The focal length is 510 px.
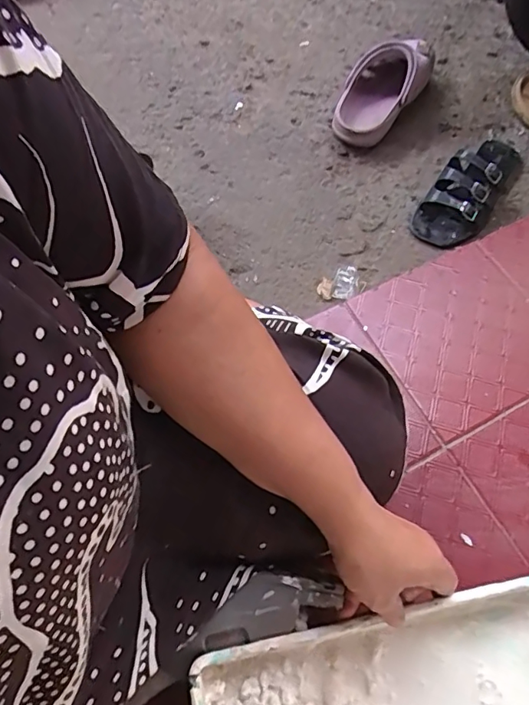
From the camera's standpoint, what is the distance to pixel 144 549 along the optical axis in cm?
37.2

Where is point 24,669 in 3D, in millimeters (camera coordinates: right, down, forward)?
(-102, 135, 216)

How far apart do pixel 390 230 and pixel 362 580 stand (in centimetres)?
49.1

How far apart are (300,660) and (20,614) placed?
0.939 ft

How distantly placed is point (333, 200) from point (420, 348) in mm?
265

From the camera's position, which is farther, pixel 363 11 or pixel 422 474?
pixel 363 11

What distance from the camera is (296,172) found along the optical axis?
0.732m

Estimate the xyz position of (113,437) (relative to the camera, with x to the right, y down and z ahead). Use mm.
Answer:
(-67, 38, 226)

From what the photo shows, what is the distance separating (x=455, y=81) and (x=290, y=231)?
0.447 metres

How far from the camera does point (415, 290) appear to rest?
2.025 ft

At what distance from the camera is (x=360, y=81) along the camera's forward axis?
0.823 meters

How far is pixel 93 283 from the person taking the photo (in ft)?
0.924

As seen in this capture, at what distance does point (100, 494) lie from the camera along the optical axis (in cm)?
21.3

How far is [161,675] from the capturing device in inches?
15.30

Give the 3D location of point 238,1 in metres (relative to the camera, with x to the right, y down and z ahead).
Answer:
(-0.046, -0.605, 0.879)

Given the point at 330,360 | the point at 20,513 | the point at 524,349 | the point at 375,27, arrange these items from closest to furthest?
1. the point at 20,513
2. the point at 330,360
3. the point at 524,349
4. the point at 375,27

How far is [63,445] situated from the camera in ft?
0.642

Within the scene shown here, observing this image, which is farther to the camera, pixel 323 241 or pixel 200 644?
pixel 323 241

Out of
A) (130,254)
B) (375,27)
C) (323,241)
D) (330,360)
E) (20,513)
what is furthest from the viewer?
(375,27)

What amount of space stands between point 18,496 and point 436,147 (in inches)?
30.02

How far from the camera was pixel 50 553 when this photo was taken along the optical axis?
19.6 cm

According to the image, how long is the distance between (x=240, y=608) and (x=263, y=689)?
0.072 m
